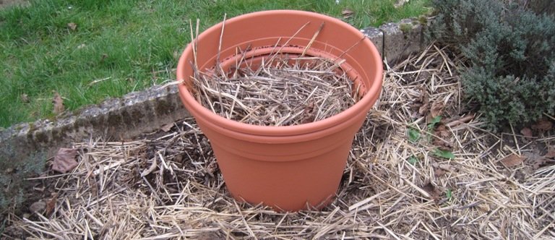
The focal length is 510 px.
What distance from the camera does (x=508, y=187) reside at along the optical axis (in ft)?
8.66

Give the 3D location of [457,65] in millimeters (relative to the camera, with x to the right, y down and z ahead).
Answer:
(1136, -345, 3215)

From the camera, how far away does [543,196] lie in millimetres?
2588

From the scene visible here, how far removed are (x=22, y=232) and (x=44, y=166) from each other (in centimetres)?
35

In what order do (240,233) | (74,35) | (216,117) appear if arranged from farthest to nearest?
(74,35)
(240,233)
(216,117)

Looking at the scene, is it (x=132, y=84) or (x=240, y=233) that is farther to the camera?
(x=132, y=84)

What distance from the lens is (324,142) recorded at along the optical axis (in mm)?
2037

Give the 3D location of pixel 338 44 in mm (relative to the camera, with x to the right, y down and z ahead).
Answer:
(300, -371, 2500)

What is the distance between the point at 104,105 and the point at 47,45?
0.99 metres

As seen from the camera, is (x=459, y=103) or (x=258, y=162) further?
(x=459, y=103)

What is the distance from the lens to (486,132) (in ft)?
9.53

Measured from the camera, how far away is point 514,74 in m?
2.90

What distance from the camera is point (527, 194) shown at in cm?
260

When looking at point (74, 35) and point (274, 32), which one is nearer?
point (274, 32)

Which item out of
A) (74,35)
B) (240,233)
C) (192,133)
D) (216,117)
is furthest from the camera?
(74,35)

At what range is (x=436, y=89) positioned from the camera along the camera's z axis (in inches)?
123

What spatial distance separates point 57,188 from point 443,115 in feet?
7.15

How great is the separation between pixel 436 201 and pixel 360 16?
152 centimetres

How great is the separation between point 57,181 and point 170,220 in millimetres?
686

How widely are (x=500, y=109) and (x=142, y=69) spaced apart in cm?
213

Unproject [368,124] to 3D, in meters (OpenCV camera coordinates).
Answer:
(0.52, 0.03, 2.89)

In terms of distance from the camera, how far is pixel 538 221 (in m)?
2.49

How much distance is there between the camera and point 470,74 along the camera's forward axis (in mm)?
2881
